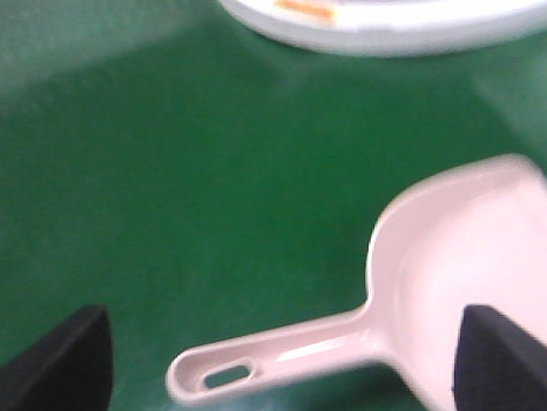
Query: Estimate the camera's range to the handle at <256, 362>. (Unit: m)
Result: 0.329m
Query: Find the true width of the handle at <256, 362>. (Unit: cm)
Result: 3.1cm
